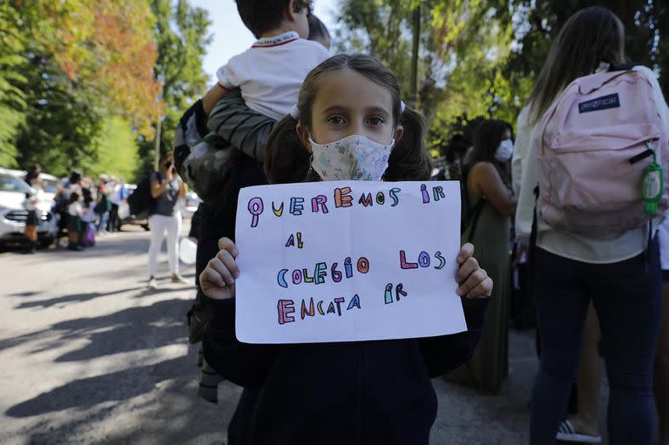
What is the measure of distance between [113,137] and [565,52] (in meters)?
29.6

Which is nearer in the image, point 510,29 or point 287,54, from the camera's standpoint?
point 287,54

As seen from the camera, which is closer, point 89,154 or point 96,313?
point 96,313

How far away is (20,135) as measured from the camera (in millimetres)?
21828

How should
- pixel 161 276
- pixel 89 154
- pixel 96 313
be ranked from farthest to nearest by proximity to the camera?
pixel 89 154 > pixel 161 276 > pixel 96 313

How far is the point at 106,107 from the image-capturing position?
2219 cm

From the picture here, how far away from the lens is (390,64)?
18062mm

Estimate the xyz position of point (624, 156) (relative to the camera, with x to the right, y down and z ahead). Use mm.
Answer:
(1065, -244, 1784)

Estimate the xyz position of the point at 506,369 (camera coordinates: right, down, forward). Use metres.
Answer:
(1.30, 1.11, 3.65)

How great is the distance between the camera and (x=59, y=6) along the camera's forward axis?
27.8 ft

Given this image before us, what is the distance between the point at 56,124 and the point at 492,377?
86.3 feet

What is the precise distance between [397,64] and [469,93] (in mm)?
2985

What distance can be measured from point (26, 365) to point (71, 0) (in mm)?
7264

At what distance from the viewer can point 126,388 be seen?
3.29 metres

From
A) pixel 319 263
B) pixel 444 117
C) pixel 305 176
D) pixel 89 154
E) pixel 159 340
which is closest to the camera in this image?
pixel 319 263

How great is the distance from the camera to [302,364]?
1173mm

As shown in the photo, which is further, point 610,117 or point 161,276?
point 161,276

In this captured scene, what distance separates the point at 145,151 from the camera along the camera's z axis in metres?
39.8

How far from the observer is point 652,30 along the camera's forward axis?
6379 mm

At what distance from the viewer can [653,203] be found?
1751 mm

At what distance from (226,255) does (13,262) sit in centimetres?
919

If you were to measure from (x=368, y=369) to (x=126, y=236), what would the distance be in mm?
14890

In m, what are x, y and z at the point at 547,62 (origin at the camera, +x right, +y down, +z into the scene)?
(1.00, -0.76, 2.29)
